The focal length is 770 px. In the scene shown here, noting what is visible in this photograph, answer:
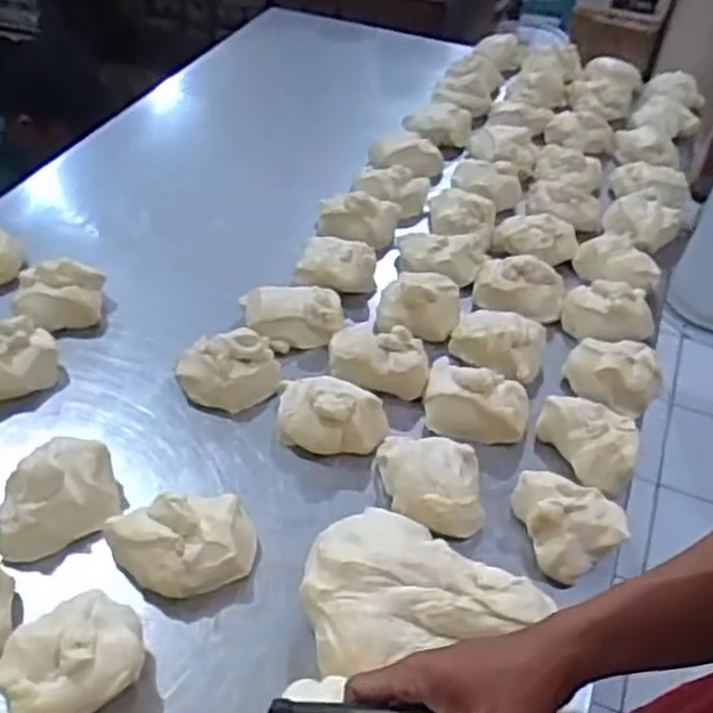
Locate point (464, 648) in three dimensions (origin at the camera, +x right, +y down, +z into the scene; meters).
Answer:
(0.066, 0.178, 0.468)

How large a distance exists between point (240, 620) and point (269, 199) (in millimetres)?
1118

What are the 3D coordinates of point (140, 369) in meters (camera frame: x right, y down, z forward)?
(-0.240, 0.014, 0.857)

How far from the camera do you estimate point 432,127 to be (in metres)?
1.242

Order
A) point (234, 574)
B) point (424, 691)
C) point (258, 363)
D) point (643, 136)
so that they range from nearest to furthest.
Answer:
point (424, 691)
point (234, 574)
point (258, 363)
point (643, 136)

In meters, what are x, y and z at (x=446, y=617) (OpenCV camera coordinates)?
(0.070, 0.202, 0.593)

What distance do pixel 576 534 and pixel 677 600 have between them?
0.758 feet

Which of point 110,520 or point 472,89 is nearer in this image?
point 110,520

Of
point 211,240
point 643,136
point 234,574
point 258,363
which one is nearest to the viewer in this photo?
point 234,574

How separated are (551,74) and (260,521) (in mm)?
1060

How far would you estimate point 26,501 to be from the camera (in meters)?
0.651

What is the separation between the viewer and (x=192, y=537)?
641 millimetres

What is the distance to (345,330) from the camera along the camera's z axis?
868 millimetres

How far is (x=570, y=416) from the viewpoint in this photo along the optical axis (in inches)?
30.47

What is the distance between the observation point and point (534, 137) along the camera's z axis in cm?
126.0

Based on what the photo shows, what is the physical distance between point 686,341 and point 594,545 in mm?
1866

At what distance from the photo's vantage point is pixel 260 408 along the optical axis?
81.5 centimetres

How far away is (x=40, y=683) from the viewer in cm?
53.9

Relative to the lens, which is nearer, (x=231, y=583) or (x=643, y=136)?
(x=231, y=583)

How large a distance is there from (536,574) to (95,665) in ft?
1.242

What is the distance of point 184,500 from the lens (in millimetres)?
648

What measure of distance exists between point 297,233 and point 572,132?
655 mm

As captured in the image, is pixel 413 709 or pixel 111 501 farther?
pixel 111 501
